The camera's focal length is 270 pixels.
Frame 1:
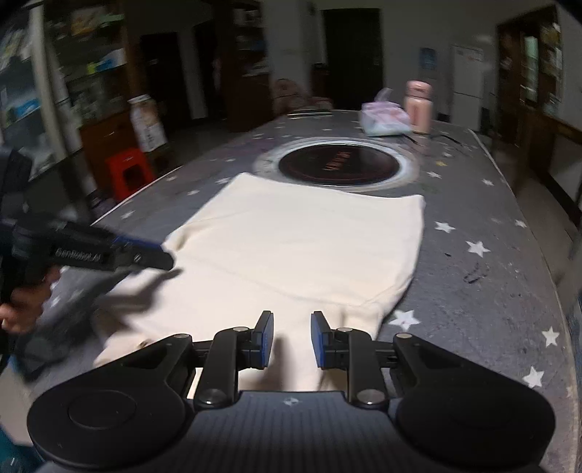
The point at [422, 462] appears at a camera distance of 1.3 in.
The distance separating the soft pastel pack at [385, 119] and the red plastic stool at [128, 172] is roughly 73.9 in.
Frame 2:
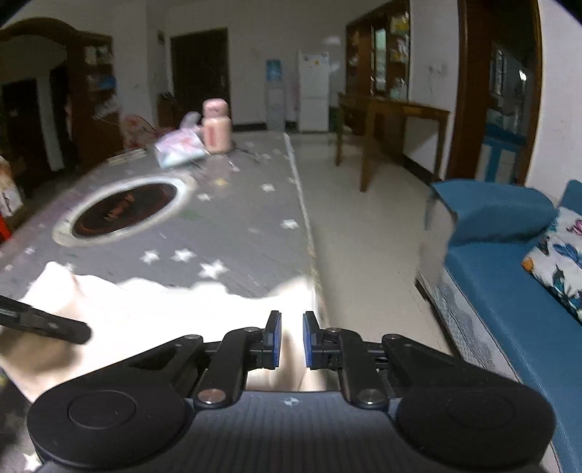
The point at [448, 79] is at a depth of 64.1 in.
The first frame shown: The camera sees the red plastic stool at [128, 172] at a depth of 68.0 in.
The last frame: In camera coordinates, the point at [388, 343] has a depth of 3.3 in.
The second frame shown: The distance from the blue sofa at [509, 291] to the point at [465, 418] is 36.1 in.
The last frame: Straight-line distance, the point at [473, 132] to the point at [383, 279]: 62.9 in.
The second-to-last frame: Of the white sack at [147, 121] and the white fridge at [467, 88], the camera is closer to the white sack.
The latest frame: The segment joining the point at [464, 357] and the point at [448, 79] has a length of 84.4 in.
